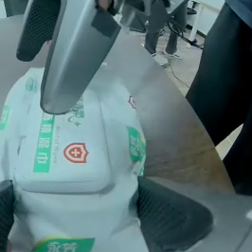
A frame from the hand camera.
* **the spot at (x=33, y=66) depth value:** 0.199 meters.
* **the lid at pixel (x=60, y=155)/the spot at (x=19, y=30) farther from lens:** The spot at (x=19, y=30).
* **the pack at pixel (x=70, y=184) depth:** 0.083 meters.
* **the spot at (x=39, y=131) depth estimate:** 0.097 meters.
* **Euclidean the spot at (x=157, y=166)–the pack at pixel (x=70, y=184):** 0.093 meters.
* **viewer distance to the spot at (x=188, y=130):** 0.185 meters.
